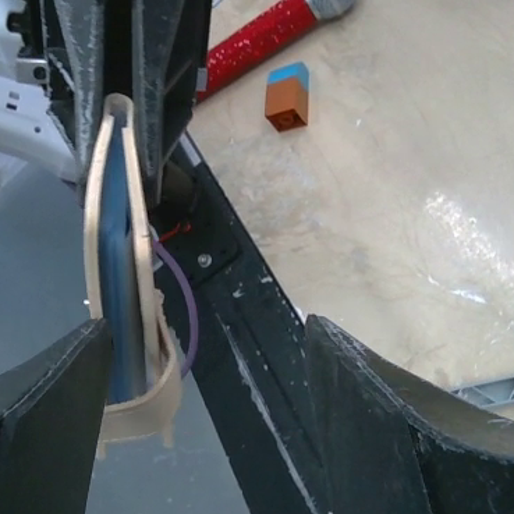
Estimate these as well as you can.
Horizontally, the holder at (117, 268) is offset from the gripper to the left.
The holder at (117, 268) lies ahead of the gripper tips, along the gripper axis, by 0.6 cm.
